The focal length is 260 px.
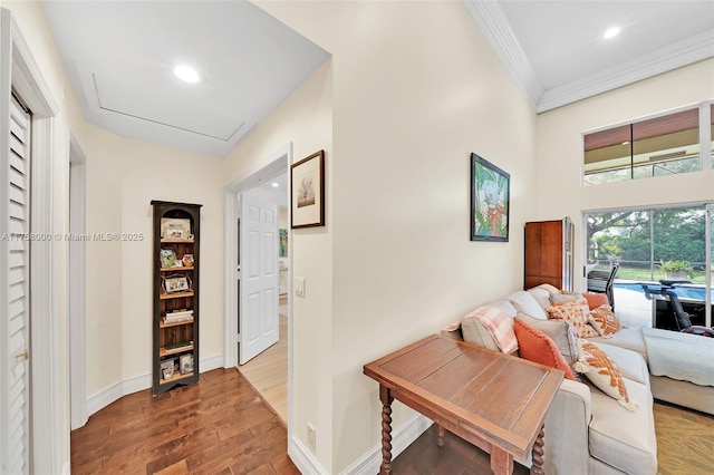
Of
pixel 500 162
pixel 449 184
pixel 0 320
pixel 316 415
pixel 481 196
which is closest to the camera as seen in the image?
pixel 0 320

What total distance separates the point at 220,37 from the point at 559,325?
2604mm

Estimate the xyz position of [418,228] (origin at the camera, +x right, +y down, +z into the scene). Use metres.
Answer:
(0.44, -0.07, 1.84)

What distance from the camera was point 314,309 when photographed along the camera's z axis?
1489 mm

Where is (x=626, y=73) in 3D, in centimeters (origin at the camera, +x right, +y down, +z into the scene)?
(352, -215, 337)

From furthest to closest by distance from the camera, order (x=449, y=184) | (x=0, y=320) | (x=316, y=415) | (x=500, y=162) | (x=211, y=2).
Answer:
1. (x=500, y=162)
2. (x=449, y=184)
3. (x=316, y=415)
4. (x=211, y=2)
5. (x=0, y=320)

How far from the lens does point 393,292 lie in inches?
65.2

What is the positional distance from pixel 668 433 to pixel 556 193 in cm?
305

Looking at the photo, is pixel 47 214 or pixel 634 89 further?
pixel 634 89

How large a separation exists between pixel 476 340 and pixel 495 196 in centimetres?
172

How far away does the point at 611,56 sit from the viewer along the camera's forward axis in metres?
3.21

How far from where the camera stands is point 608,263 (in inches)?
149

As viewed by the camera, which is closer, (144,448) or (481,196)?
(144,448)

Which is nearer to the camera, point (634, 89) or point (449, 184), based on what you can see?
point (449, 184)

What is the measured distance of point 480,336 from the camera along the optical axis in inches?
67.9

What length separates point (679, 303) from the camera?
10.3ft

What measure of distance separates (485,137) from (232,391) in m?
3.53

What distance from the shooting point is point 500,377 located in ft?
4.25

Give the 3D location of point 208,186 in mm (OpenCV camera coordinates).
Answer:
(-1643, -560, 2846)

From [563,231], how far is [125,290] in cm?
491

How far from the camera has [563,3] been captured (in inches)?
96.9

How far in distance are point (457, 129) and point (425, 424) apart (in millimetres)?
2372

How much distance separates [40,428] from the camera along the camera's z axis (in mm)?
1202
